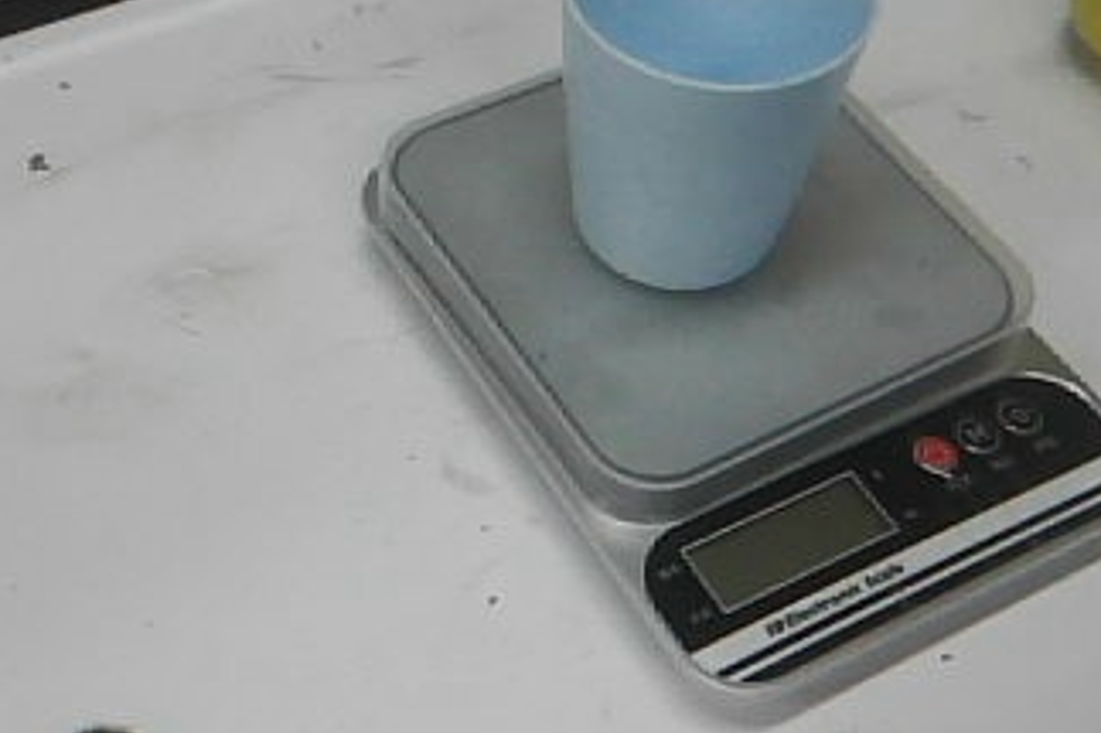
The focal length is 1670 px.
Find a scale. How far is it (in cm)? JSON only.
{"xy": [830, 458], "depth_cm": 43.6}
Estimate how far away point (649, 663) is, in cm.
42.3
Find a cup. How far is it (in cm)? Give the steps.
Pixel: (717, 1)
Opposite edges: (567, 86), (843, 86)
Size in the image = 843 - 567 = 276 px
Actual size ~ 6.5 cm
Depth = focal length * actual size / size in the image = 1670 * 6.5 / 276 = 39.3 cm
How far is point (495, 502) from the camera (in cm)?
45.1
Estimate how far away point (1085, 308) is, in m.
0.504
